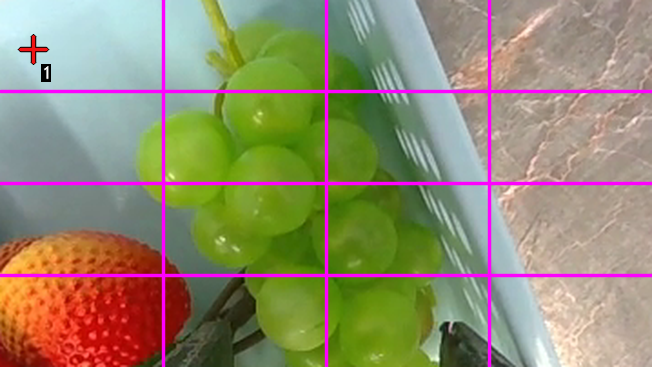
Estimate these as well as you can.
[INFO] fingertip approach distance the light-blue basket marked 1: 3.3 in.
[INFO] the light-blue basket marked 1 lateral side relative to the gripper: Left.
